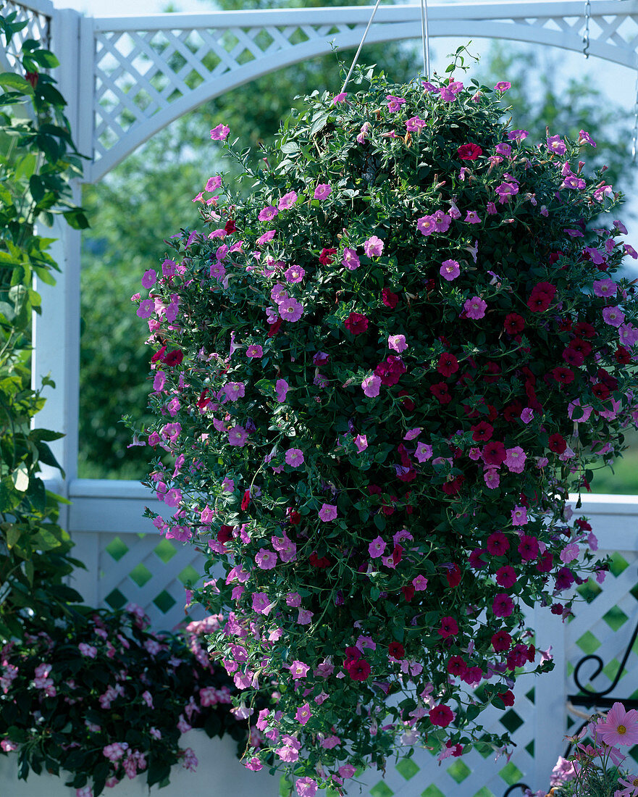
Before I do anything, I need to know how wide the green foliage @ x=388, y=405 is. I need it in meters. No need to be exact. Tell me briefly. Best guess: 0.7m.
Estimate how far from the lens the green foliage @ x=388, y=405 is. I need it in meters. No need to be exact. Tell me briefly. 1.7m from the camera.
